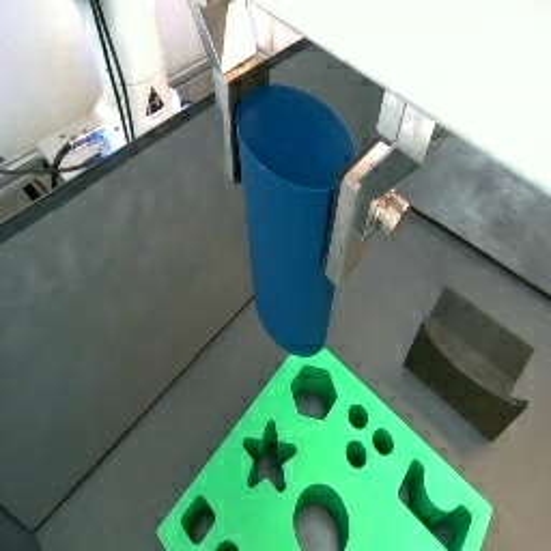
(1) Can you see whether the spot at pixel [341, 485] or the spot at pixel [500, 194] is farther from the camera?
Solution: the spot at pixel [500, 194]
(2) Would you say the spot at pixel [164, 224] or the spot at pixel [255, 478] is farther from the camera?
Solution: the spot at pixel [164, 224]
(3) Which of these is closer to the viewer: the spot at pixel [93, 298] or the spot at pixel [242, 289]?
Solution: the spot at pixel [93, 298]
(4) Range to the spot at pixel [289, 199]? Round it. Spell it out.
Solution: twelve centimetres
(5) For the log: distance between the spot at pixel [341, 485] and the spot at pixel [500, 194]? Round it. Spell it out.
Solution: forty-five centimetres
